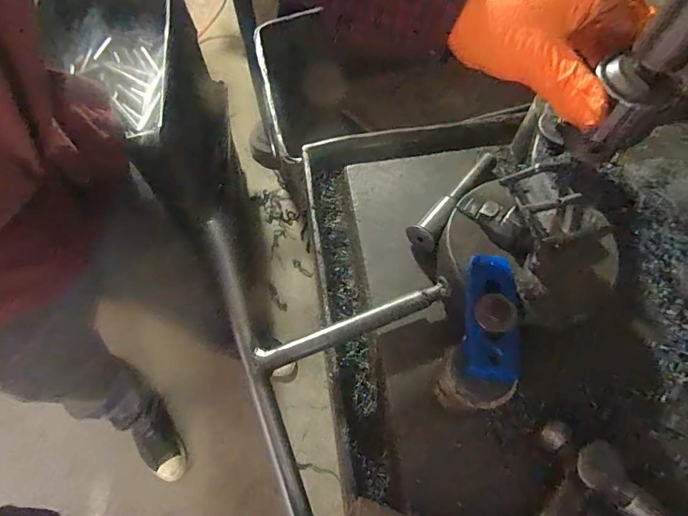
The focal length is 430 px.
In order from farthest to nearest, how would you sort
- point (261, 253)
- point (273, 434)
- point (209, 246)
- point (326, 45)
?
point (261, 253)
point (209, 246)
point (326, 45)
point (273, 434)

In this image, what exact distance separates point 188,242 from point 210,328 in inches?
11.15

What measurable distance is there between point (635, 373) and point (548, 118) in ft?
0.91

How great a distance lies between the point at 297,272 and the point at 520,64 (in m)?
1.20

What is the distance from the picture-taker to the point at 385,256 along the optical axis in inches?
20.01

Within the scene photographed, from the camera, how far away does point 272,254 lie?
150.1 centimetres

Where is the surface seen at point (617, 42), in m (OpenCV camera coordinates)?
(0.173, -0.136, 0.293)

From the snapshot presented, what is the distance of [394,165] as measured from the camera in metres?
0.57

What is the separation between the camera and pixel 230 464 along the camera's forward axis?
1207 mm

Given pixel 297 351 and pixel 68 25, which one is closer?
pixel 297 351

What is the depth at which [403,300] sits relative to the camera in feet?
1.47

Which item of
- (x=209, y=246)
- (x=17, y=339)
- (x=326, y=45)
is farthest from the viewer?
(x=209, y=246)

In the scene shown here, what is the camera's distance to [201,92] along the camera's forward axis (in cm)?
128.6

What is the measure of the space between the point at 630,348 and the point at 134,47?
120.5 cm

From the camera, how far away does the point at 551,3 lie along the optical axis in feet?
0.93

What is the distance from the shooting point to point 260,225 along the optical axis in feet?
5.08

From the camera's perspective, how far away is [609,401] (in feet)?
1.44

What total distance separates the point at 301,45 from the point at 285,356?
0.65m

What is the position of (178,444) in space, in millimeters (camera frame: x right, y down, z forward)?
(-468, 525, 1147)

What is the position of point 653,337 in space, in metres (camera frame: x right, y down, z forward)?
(0.324, 0.084, 0.467)

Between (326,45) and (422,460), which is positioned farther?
(326,45)

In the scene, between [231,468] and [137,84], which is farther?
[231,468]

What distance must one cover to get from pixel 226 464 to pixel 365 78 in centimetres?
107.9
